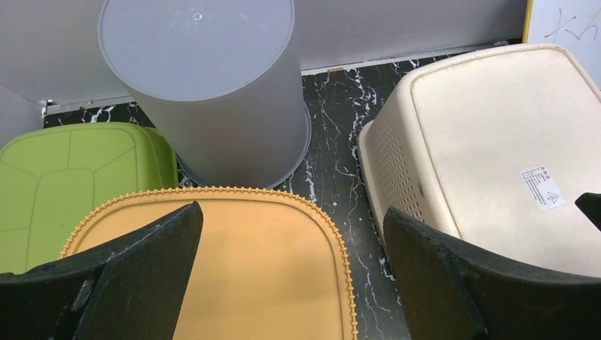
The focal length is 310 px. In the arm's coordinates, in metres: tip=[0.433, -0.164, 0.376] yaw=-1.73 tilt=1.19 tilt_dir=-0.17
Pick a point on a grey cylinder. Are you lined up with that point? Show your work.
Grey cylinder: at (201, 54)
Where the gripper would land if lowered vertically: (291, 229)
Offset right in the picture: about -0.084 m
Offset up in the picture: about 0.165 m
Picture right, in the arm's axes = (cos(yaw), sin(yaw)) = (cos(-1.73), sin(-1.73)) = (-0.159, -0.987)
Picture up, in the arm's axes = (-sin(yaw), cos(yaw)) = (0.987, -0.159)
Move = offset right * picture right + offset up * picture up = -0.084 * (-0.159, -0.987) + 0.165 * (0.987, -0.159) = (0.176, 0.057) m
New position = tip + move = (0.433, -0.164) + (0.176, 0.057) = (0.609, -0.107) m
Length of the move = sqrt(0.176^2 + 0.057^2) = 0.185 m
Lined up (within 0.02 m)? 0.185 >= 0.02, so no
